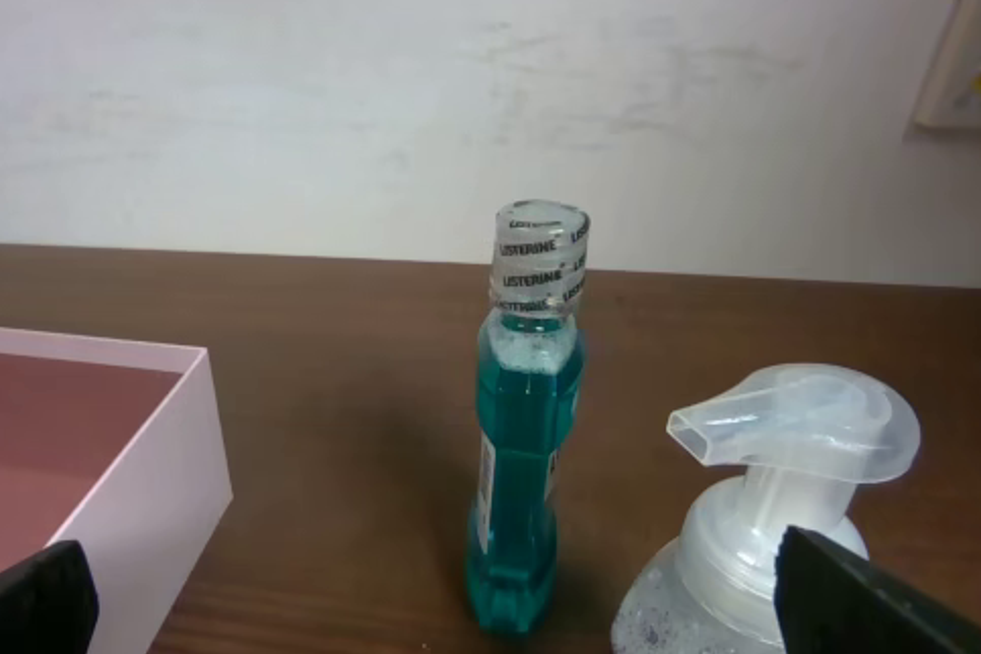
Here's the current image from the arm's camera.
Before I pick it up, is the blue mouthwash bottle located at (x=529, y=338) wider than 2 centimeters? Yes
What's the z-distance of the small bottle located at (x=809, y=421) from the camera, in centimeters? 13.8 centimeters
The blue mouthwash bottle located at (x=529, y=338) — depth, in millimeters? 216 millimeters
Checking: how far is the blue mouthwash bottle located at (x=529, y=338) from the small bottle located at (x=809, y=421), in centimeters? 9.2 centimeters
